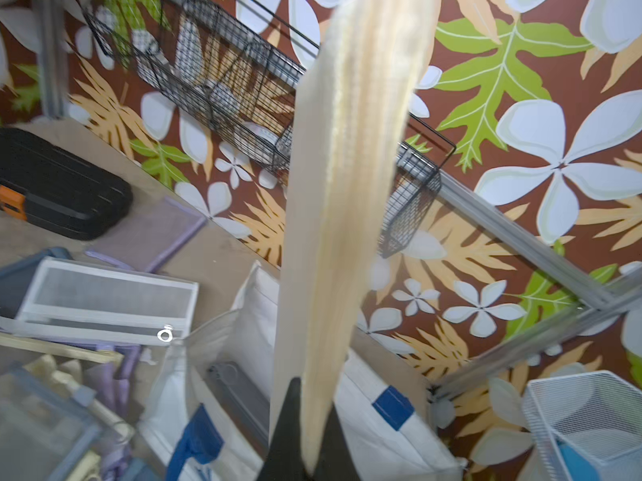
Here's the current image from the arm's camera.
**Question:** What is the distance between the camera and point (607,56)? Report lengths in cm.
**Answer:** 36.9 centimetres.

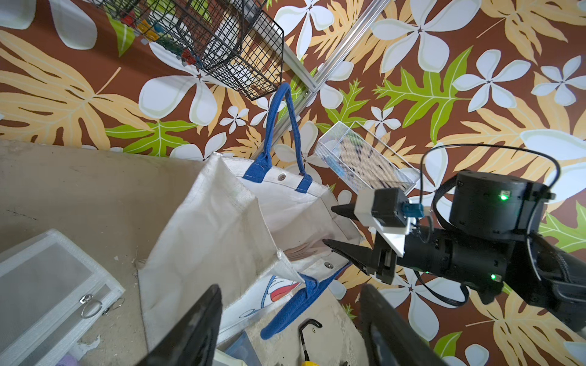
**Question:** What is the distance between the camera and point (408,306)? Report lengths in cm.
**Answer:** 60.6 centimetres.

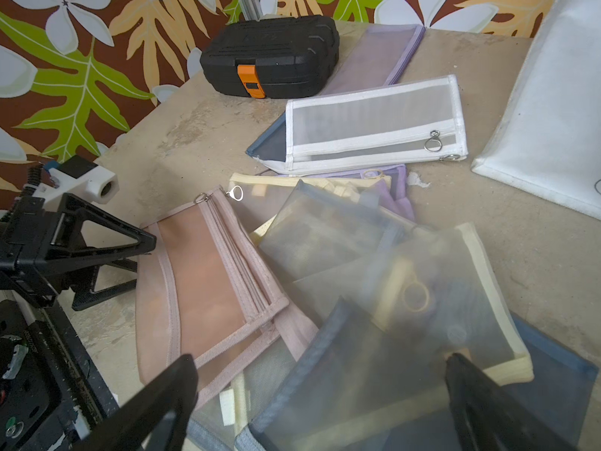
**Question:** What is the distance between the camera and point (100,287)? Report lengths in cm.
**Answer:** 35.9 centimetres.

